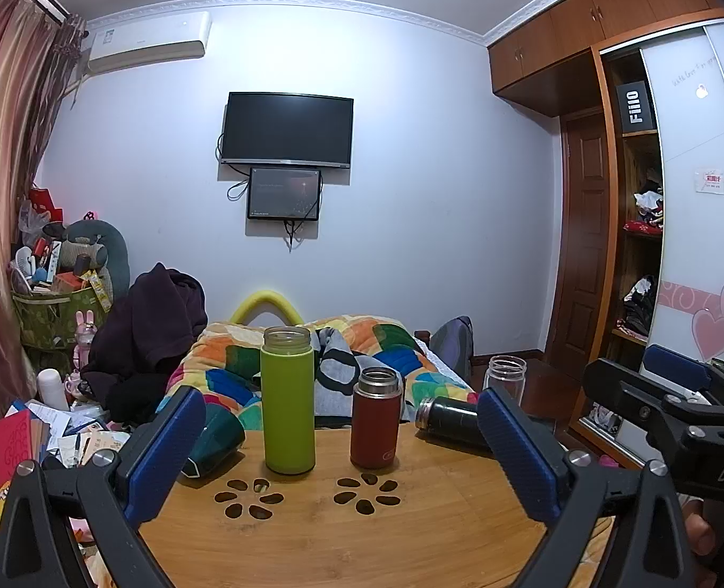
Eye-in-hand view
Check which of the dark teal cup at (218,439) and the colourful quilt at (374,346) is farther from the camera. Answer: The colourful quilt
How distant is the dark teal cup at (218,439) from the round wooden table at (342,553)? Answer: 19.9 centimeters
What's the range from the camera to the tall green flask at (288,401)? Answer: 34.5 centimeters
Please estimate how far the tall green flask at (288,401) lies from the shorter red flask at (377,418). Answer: 10.8 centimeters
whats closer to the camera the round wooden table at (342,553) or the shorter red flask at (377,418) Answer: The round wooden table
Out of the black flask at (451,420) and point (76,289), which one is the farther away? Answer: Point (76,289)
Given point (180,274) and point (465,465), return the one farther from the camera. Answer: Point (180,274)
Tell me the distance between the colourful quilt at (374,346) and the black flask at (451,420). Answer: 65.6 centimeters
